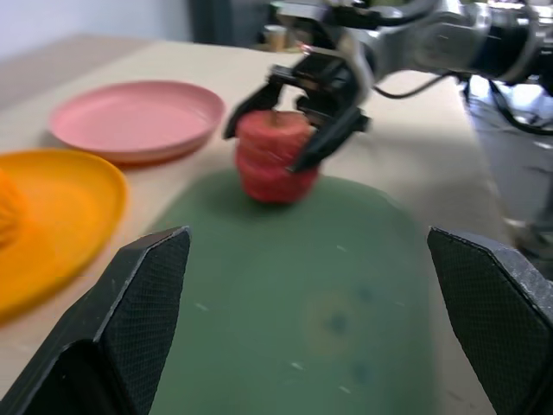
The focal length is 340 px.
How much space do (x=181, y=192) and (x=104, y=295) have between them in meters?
0.26

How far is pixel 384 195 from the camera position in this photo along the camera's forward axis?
309mm

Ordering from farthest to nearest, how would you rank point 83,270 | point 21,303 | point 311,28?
point 311,28, point 83,270, point 21,303

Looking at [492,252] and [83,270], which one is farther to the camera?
[83,270]

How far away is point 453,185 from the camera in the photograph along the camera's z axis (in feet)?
1.07

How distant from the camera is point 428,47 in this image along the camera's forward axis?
0.964 feet

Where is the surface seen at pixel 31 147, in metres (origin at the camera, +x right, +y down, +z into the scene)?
(-0.273, -0.069, 0.377)

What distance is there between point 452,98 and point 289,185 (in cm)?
36.5

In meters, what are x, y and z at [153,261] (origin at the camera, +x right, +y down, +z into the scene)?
(-0.027, 0.011, 0.075)

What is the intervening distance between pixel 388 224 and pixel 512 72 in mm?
185

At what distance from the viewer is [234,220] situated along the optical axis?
0.28 m

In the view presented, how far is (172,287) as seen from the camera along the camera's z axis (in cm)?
8.4

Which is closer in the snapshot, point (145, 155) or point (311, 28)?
point (311, 28)

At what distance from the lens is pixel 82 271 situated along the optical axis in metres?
0.24

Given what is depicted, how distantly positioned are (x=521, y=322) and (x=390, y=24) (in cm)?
27.5

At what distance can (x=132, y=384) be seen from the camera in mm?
63

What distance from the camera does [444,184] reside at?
0.33m

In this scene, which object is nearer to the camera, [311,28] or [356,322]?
[356,322]

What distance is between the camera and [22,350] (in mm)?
195

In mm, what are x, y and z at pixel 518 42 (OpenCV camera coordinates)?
(209, -144, 291)

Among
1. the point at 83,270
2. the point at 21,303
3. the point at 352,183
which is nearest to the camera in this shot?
the point at 21,303

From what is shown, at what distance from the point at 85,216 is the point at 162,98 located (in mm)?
244

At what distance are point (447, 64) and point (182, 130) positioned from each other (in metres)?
0.29
